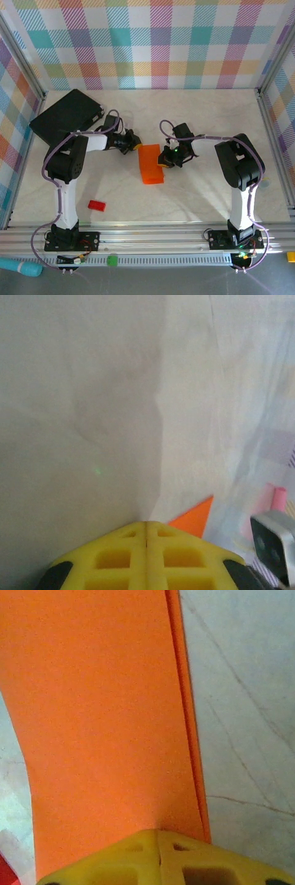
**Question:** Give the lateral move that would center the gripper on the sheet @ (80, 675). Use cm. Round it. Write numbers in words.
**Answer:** Two centimetres to the left

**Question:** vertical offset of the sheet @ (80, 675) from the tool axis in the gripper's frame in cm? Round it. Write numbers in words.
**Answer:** Five centimetres up

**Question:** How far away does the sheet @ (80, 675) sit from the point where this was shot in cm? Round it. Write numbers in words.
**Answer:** Eight centimetres

